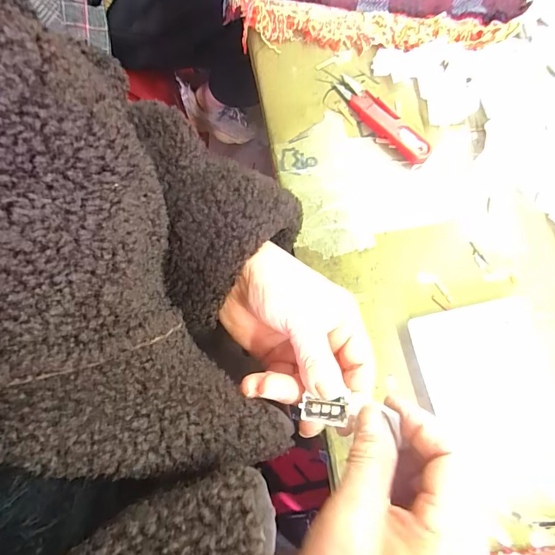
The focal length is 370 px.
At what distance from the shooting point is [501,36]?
34.1 cm

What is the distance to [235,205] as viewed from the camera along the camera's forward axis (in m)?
0.22

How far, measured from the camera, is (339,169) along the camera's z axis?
0.32m

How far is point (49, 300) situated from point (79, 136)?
5.9 centimetres

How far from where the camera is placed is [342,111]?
336 millimetres

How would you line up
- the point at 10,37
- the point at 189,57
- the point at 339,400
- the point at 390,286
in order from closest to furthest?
the point at 10,37, the point at 339,400, the point at 390,286, the point at 189,57

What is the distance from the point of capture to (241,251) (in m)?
0.21

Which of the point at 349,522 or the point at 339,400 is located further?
the point at 339,400

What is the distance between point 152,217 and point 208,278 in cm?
5.2

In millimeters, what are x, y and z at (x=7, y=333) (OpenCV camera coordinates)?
(-86, 18, 120)

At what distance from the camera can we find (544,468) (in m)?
0.28

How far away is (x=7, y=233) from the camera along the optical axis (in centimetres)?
11.5

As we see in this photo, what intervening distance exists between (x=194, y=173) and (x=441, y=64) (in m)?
0.26

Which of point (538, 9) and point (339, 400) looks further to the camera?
point (538, 9)

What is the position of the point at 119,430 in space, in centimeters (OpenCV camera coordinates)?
(-6.0, 5.8, 14.1)

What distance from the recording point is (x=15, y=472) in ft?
0.47

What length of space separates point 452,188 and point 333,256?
12.4 cm

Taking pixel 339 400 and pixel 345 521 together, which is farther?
pixel 339 400

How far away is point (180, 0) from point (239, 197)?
0.52 metres

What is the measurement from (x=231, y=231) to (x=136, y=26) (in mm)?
537

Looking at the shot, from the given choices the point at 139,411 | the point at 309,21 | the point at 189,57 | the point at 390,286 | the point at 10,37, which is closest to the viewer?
the point at 10,37

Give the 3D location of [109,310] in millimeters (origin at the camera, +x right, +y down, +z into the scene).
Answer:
(-66, 13, 147)

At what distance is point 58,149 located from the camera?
0.419 feet
